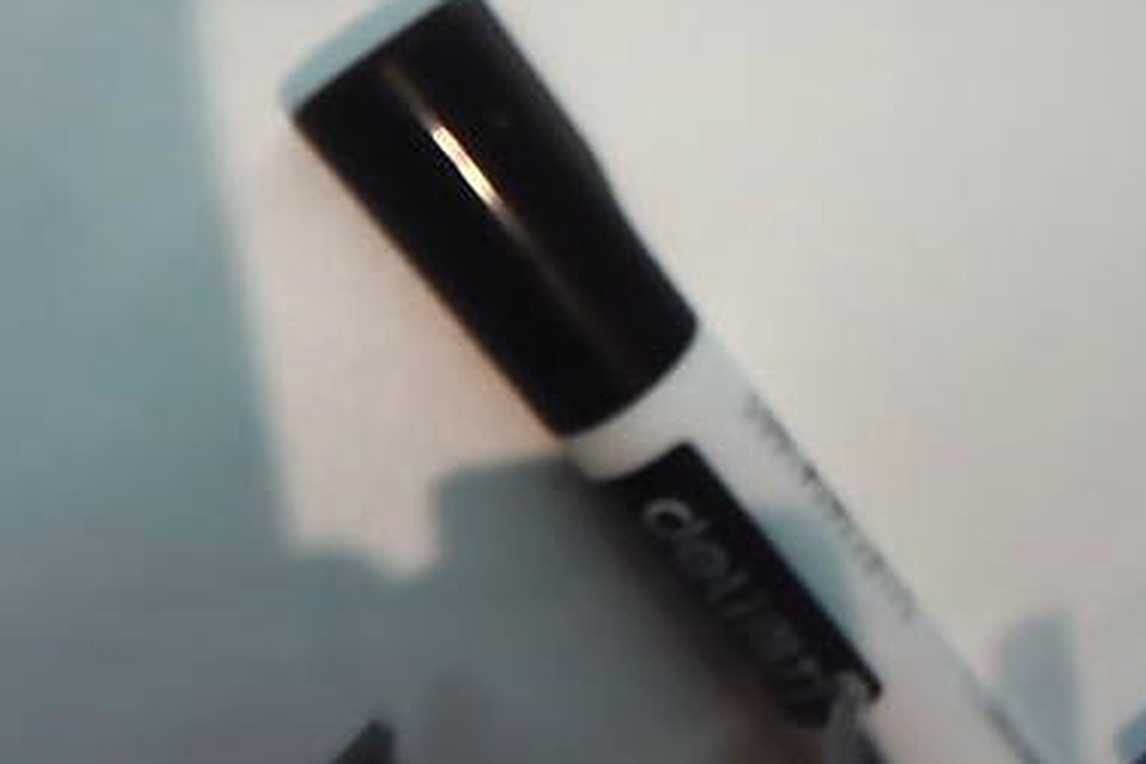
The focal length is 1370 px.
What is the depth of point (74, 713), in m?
0.103
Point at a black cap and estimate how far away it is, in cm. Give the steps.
Position in the image: (444, 131)
Edges: (377, 45), (637, 392)
Span in pixels = sqrt((637 - 377)^2 + (392 - 45)^2) = 434 px
Actual span: about 3.1 cm
Distance from the camera = focal length * actual span / span in pixels = 1370 * 3.1 / 434 = 9.8 cm
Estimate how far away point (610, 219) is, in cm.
10.2
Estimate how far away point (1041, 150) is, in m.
0.126
